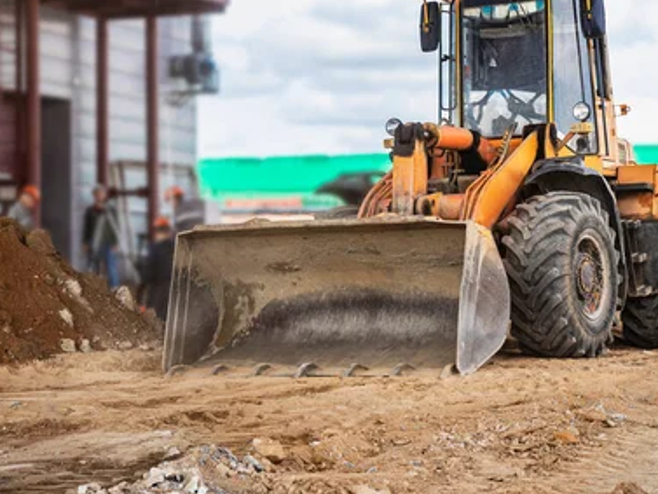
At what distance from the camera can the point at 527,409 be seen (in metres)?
8.33

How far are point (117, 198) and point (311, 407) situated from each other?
17.1 metres

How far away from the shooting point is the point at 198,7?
2479 centimetres

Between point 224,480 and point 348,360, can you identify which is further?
point 348,360

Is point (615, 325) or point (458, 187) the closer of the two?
point (458, 187)

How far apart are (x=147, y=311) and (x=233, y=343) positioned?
378cm

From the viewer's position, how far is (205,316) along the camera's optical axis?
10915mm

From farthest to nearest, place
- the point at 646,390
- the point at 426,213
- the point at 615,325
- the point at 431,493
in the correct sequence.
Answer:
the point at 615,325 > the point at 426,213 > the point at 646,390 > the point at 431,493

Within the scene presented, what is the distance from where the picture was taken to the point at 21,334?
12.0m

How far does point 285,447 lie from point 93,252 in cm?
1230

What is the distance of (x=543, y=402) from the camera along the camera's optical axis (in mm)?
8558

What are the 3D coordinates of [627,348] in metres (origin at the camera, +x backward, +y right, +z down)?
(-12.63, 2.55, 0.87)

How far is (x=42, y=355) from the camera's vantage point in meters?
11.9

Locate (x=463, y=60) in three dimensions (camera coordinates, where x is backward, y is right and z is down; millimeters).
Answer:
(-11850, 1078, -1500)

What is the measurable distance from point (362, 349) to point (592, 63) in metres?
3.35

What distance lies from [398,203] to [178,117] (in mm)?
16719

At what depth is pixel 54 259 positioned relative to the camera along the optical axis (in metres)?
13.4

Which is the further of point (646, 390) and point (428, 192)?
point (428, 192)

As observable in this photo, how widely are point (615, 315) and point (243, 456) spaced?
5345 mm

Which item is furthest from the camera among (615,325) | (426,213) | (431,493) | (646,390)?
(615,325)

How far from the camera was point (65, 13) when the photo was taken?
2438 centimetres

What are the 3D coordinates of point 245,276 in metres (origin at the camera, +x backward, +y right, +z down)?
(-10.93, -0.63, 0.22)

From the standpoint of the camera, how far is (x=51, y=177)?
24.5 m
